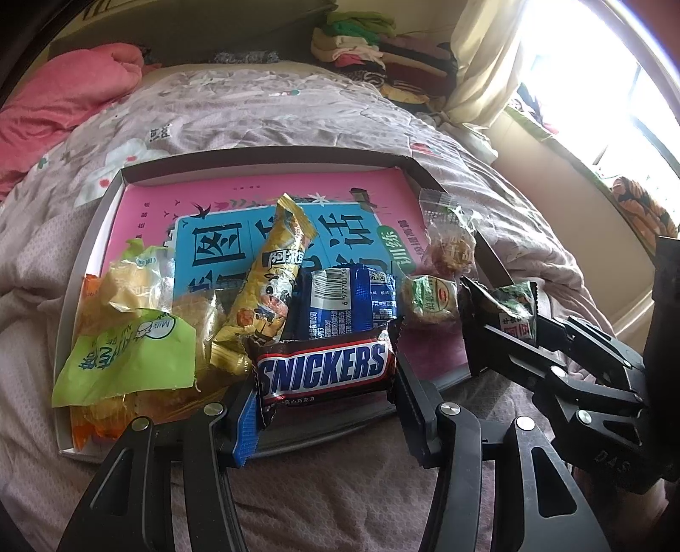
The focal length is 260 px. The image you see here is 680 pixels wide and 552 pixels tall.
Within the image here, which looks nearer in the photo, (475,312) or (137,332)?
(137,332)

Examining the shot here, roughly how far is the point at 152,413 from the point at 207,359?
0.038 metres

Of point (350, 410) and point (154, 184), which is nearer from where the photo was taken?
point (350, 410)

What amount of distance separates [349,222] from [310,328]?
11.5 centimetres

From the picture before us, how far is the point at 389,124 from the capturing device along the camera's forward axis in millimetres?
459

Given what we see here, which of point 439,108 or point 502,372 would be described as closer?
point 502,372

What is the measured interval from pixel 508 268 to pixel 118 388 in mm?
344

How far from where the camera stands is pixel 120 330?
8.0 cm

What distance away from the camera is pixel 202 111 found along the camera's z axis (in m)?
0.332

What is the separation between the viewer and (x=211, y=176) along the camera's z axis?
8.00 inches

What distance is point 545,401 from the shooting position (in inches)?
3.09

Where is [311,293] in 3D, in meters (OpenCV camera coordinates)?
(-0.012, 0.001, 0.134)

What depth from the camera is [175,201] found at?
181mm

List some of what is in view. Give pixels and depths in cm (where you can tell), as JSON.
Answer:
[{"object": "shallow tray", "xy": [272, 154], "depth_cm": 21.4}, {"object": "yellow stick snack", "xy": [272, 280], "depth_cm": 12.7}, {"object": "green pouch", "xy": [123, 357], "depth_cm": 7.3}, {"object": "window", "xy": [595, 85]}, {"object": "blue packet", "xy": [344, 306], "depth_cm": 13.4}]

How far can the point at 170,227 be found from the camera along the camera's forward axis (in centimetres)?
16.7

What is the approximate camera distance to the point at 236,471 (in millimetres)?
92

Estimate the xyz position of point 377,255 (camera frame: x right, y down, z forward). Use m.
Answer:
(0.032, -0.027, 0.195)

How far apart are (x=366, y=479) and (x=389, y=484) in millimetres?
15
